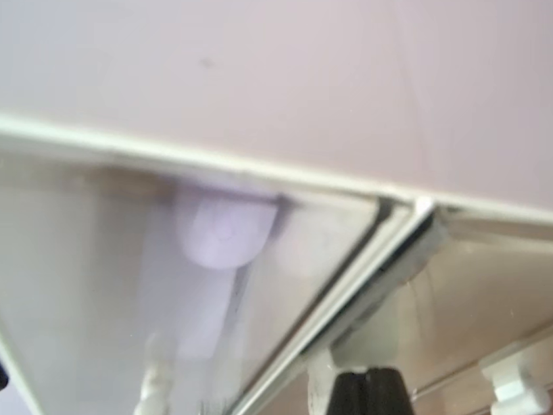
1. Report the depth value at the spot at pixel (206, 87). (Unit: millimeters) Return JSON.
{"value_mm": 50}
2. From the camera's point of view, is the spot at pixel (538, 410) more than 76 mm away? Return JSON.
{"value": true}
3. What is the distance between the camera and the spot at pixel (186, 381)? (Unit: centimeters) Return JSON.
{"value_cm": 11.0}
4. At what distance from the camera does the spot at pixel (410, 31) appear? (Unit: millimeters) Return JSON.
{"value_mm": 63}
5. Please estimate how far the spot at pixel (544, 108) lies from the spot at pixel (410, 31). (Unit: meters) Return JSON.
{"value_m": 0.024}
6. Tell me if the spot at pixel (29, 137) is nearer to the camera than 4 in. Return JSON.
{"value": true}
